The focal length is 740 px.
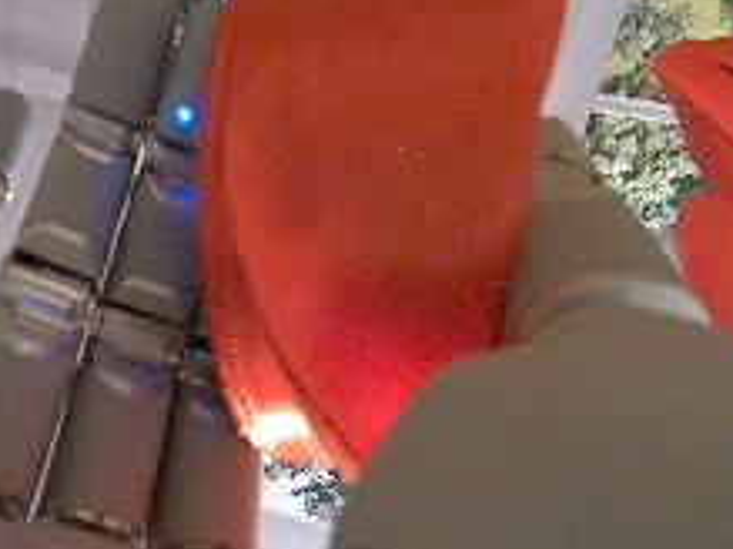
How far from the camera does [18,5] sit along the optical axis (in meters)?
0.553

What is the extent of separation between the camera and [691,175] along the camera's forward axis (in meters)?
0.640

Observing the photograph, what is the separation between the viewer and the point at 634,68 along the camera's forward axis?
0.607 m

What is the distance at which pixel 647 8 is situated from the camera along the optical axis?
59.4cm

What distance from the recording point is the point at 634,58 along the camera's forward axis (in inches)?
23.80
